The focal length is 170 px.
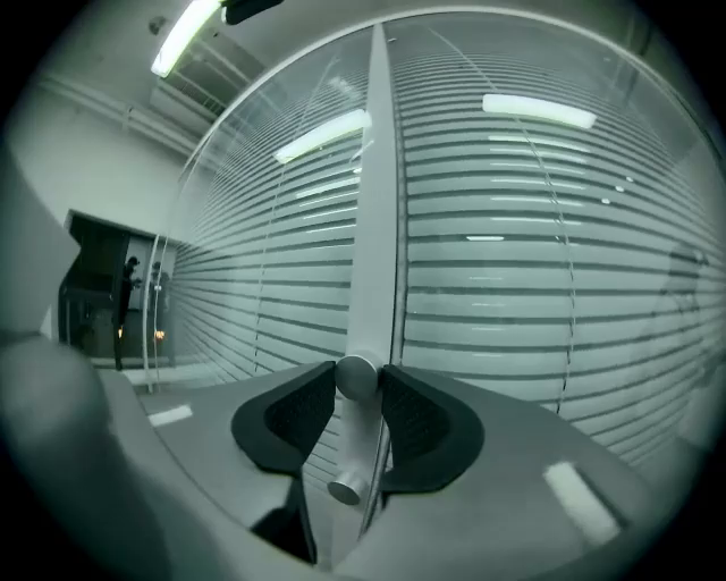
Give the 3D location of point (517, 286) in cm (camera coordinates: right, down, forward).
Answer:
(11.4, 0.0, 10.1)

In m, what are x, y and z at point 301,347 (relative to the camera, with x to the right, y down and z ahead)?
(-0.067, 0.066, 0.173)

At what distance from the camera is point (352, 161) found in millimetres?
179

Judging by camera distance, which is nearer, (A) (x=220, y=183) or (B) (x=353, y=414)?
(B) (x=353, y=414)

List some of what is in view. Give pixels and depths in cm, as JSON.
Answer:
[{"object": "round knob", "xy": [354, 373], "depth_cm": 10.1}, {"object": "mullion", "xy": [374, 228], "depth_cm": 12.0}]

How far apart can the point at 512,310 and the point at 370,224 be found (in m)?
0.123

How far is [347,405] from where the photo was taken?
0.362 feet

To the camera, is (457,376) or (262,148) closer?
(457,376)

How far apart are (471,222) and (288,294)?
197 mm

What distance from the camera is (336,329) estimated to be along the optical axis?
0.159m

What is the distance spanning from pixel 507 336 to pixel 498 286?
0.122 ft

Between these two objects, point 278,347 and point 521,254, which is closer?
point 521,254

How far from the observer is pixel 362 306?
11.8cm

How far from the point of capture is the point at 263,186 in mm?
252

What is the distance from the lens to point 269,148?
0.277m

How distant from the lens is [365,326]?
11.6 centimetres

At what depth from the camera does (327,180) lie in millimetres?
190
